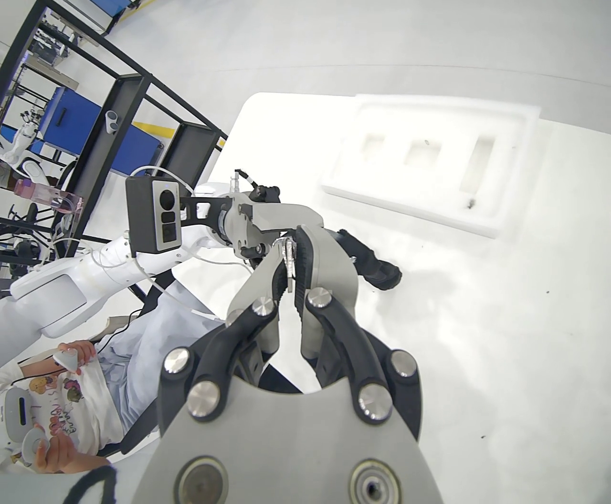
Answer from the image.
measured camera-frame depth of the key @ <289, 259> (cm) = 11.7
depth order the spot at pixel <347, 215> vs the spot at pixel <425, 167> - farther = spot at pixel <347, 215>
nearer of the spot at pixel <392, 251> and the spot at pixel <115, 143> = spot at pixel <392, 251>
